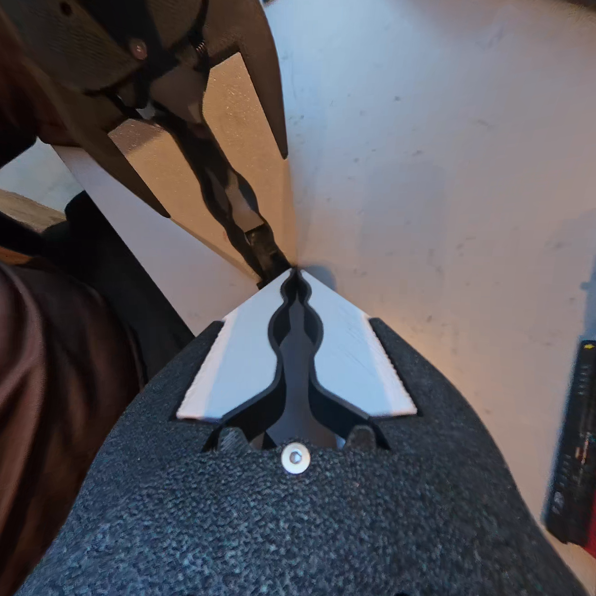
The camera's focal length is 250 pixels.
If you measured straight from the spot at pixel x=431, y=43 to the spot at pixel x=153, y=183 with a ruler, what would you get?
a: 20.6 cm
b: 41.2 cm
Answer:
a
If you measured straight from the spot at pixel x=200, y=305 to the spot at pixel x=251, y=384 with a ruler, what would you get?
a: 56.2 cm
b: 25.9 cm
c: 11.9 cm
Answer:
c
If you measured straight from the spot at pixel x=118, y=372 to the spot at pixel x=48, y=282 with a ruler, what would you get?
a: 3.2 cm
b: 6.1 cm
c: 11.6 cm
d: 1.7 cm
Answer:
c
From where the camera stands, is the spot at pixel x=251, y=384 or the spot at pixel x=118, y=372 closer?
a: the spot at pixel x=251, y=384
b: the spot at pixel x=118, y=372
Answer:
a
